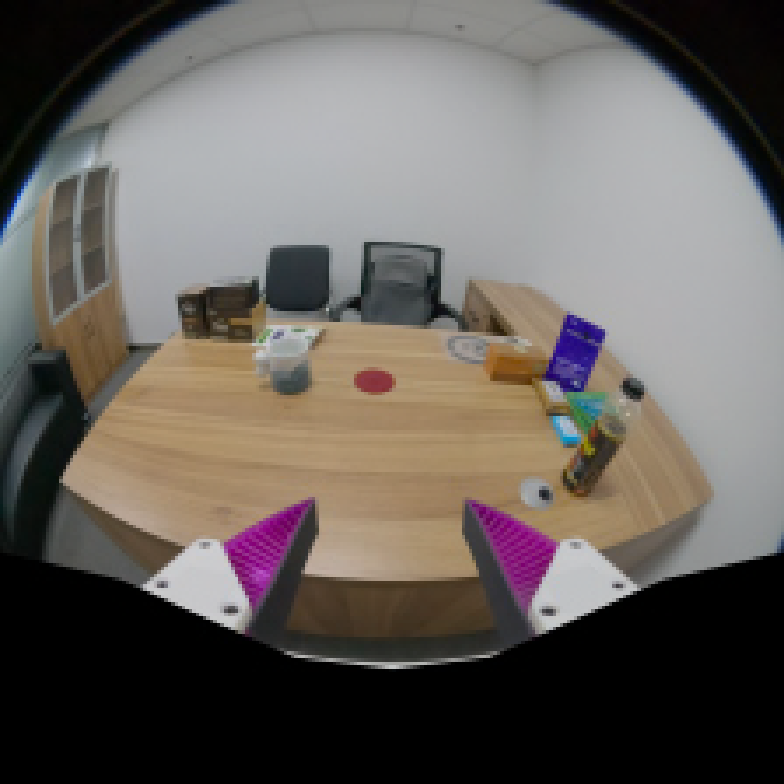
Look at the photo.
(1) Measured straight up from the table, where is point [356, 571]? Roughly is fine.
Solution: Approx. 0 centimetres
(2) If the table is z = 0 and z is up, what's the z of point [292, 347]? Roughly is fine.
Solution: Approx. 7 centimetres
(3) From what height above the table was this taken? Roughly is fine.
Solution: Approx. 39 centimetres
